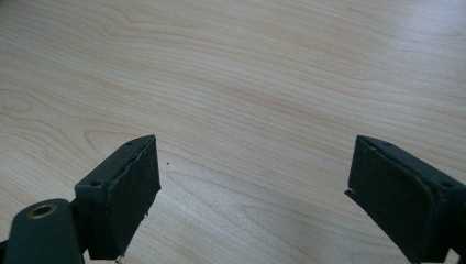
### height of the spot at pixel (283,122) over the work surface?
0.0 centimeters

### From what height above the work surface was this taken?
13.4 centimeters

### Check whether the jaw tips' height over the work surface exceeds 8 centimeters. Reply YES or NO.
NO

